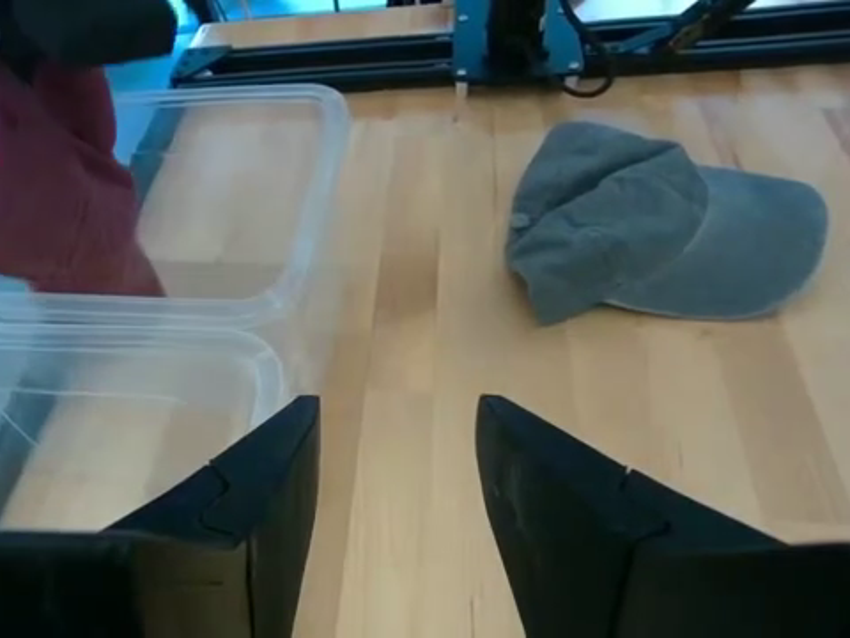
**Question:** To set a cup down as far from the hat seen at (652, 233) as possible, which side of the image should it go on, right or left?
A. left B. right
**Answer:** A

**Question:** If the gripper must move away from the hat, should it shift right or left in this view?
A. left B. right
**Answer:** A

